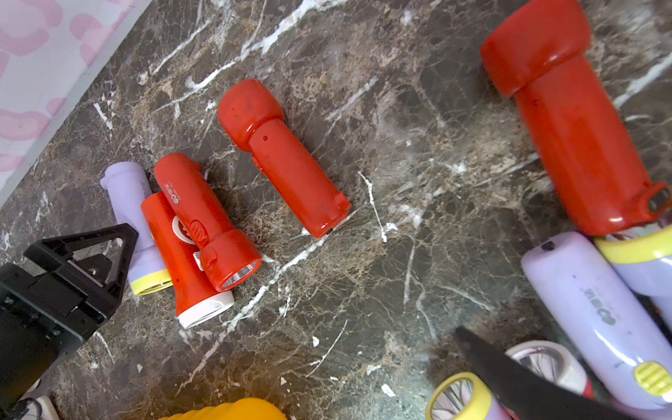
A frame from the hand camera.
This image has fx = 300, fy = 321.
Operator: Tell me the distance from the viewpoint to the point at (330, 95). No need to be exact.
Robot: 25 centimetres
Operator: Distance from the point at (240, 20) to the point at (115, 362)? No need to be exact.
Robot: 36 centimetres
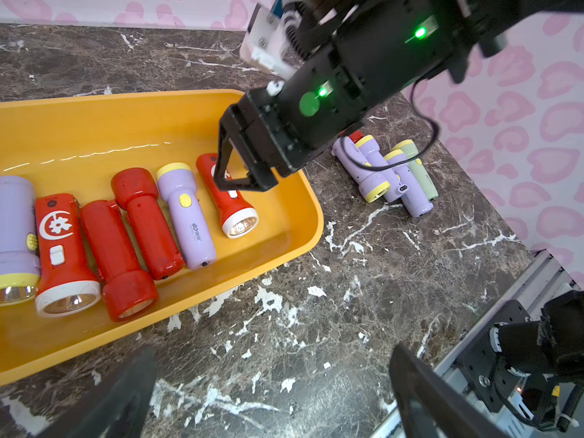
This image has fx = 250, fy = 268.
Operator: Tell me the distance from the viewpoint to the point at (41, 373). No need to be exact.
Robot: 20 centimetres
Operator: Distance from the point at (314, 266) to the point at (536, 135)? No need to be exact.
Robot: 56 centimetres
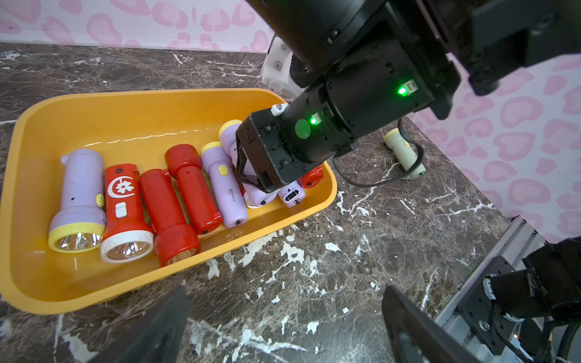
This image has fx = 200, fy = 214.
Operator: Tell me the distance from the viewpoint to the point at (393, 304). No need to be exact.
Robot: 9 centimetres
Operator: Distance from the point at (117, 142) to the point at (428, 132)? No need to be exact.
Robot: 81 centimetres
